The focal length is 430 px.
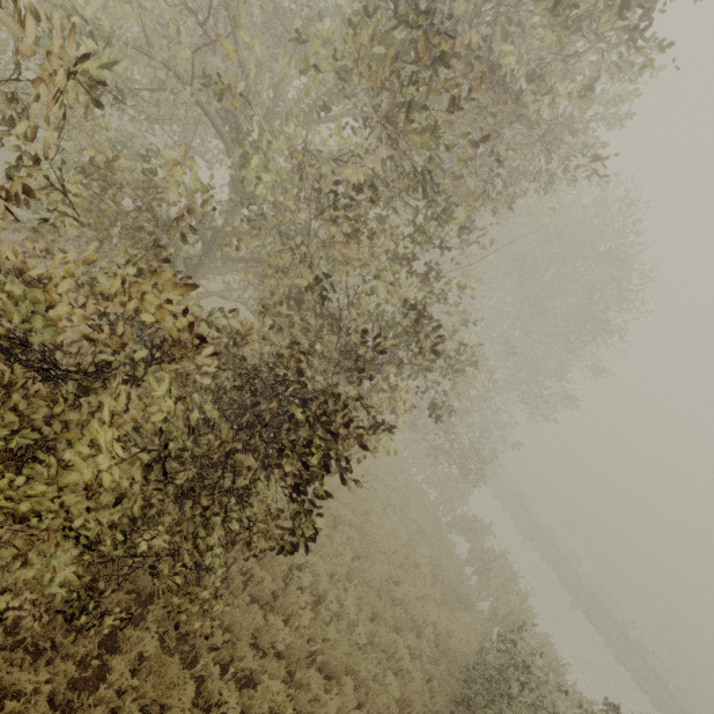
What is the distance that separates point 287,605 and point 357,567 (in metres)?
3.88

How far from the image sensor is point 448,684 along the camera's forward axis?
1118 centimetres

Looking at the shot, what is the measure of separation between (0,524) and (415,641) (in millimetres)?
11365

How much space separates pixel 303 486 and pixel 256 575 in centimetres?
561

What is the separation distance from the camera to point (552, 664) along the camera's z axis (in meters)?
15.6

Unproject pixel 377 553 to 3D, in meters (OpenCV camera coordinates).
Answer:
(0.68, 6.32, 13.43)

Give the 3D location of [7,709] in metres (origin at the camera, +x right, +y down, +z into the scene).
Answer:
(-4.06, 4.11, 4.79)

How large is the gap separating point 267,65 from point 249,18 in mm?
904

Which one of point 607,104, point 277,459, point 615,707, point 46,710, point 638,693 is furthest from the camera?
point 638,693

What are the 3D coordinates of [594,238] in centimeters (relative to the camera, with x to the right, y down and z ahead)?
(931, -455, 1725)

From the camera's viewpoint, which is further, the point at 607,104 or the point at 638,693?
the point at 638,693

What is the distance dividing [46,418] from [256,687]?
683 centimetres

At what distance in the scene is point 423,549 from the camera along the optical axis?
16323 mm

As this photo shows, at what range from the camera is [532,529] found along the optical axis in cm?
3423

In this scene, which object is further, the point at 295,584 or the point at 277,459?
the point at 295,584

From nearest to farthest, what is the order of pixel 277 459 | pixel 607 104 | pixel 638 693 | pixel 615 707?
1. pixel 277 459
2. pixel 607 104
3. pixel 615 707
4. pixel 638 693

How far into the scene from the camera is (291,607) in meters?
9.06

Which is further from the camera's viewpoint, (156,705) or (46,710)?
(156,705)

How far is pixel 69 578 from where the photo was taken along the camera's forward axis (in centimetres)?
294

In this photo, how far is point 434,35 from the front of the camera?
3497 mm

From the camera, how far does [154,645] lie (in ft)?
20.5
